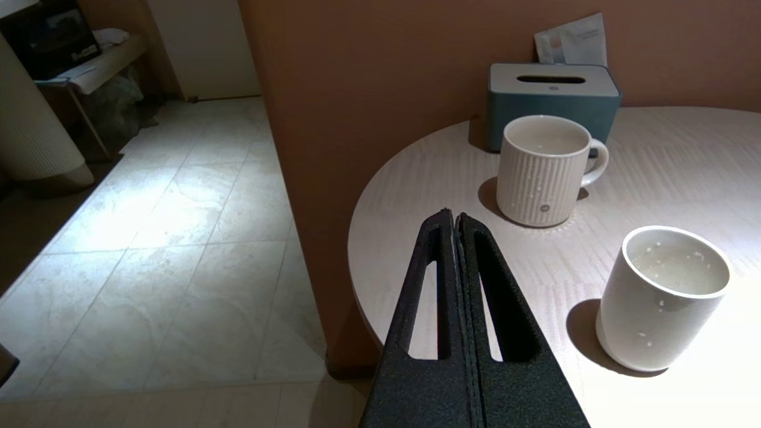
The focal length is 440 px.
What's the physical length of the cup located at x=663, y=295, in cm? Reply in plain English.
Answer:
Based on the photo, the length of the cup located at x=663, y=295 is estimated at 11.8 cm.
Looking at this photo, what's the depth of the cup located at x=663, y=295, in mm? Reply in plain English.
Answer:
Seen from the camera, the cup located at x=663, y=295 lies at a depth of 294 mm.
